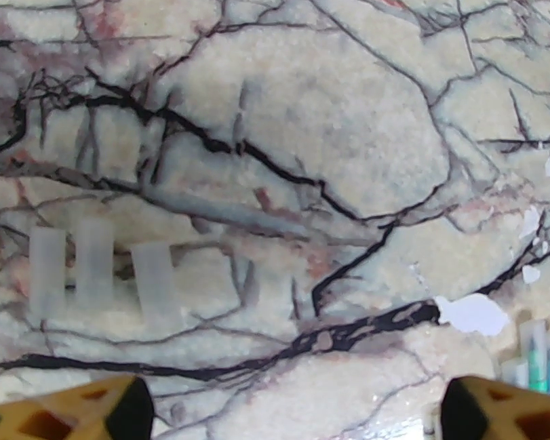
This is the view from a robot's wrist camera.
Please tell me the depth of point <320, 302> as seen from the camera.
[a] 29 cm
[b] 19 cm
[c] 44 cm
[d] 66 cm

b

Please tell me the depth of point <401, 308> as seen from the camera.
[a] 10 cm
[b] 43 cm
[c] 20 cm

c

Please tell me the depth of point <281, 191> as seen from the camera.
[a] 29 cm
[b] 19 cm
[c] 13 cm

b

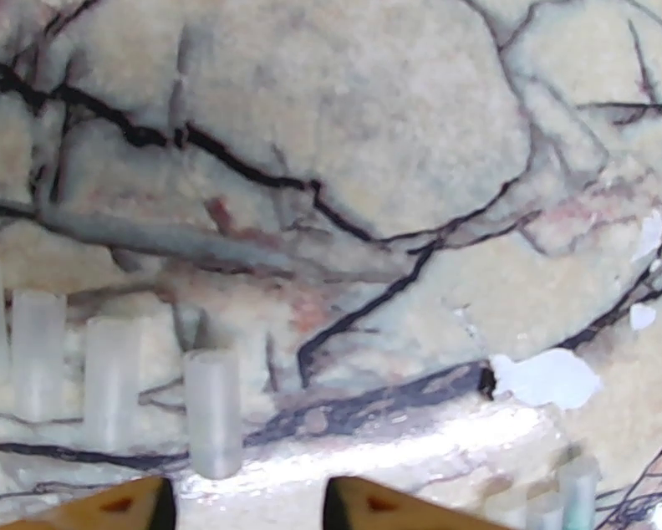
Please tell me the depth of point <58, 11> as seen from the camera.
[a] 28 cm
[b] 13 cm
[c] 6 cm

b

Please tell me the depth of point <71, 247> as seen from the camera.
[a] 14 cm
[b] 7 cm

a

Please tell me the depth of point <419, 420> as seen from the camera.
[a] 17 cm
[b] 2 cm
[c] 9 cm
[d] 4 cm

a

